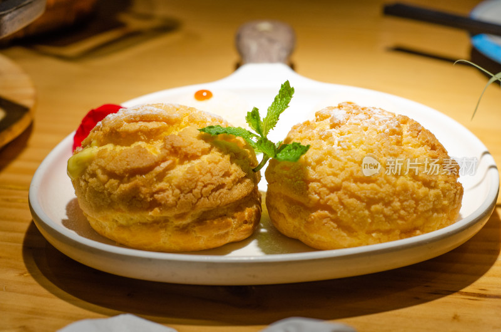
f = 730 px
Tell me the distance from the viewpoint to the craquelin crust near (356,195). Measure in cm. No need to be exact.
It's about 26 cm away.
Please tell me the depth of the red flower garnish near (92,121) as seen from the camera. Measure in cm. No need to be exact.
It's 32 cm away.
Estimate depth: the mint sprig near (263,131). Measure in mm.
Around 281 mm.
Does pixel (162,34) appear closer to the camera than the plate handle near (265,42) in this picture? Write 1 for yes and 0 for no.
0
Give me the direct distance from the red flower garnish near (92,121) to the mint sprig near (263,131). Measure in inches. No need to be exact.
~3 in
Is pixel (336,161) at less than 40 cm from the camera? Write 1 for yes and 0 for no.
1
